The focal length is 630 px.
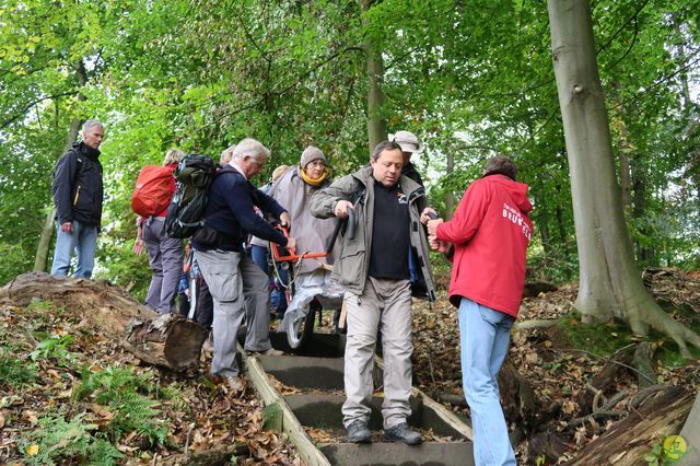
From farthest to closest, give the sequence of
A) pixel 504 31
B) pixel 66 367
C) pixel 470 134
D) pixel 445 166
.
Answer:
1. pixel 445 166
2. pixel 470 134
3. pixel 504 31
4. pixel 66 367

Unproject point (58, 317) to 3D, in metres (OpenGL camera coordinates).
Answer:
(-3.01, -0.87, -6.47)

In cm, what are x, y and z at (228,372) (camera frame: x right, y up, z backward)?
(-115, -132, -592)

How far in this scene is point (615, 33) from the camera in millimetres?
9797

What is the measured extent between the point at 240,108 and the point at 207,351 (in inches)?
218

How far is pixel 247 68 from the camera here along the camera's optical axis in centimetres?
1102

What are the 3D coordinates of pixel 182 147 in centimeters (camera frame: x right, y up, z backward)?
(-298, 152, -1112)

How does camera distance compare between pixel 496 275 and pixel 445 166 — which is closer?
pixel 496 275

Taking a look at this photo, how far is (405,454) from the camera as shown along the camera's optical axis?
457 cm

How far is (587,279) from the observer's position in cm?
702

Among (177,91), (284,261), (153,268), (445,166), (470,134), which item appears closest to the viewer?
(284,261)

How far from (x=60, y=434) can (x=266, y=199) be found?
315 cm

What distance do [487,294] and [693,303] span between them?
19.4 ft

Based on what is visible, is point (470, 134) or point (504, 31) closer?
point (504, 31)

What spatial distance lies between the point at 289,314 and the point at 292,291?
629 millimetres

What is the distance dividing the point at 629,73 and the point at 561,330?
6951mm

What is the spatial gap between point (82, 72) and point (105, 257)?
728 cm

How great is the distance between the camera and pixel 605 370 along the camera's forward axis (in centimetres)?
614

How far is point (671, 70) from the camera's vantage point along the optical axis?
1009 centimetres

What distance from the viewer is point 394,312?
4.98m

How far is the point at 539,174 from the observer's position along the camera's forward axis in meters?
11.4

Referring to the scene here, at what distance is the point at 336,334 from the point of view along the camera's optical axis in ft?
23.8

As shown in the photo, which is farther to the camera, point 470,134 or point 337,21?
point 470,134
